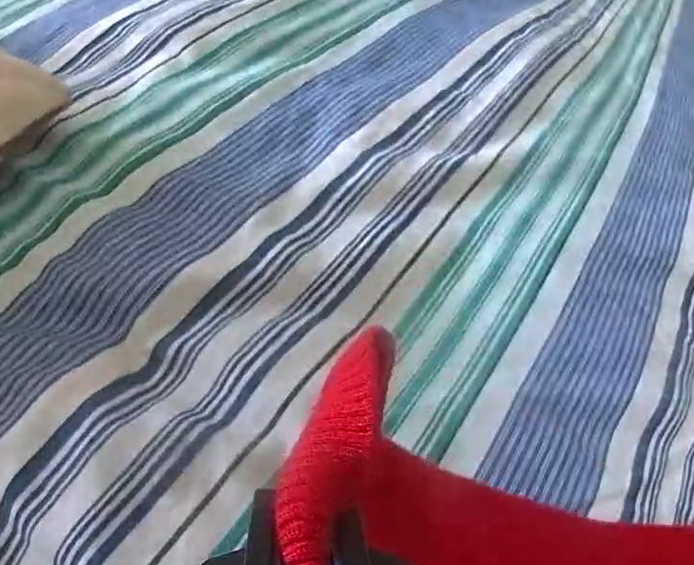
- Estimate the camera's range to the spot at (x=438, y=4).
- 43.8 centimetres
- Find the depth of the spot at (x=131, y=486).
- 17.8 centimetres
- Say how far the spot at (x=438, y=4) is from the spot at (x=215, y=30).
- 19.1 centimetres
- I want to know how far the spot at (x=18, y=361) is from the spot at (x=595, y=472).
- 23.3 centimetres
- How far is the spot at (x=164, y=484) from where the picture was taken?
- 18.1 centimetres
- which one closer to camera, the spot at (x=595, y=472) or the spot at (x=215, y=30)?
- the spot at (x=595, y=472)
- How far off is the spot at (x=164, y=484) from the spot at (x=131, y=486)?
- 1.2 centimetres
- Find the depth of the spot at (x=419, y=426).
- 21.3 centimetres
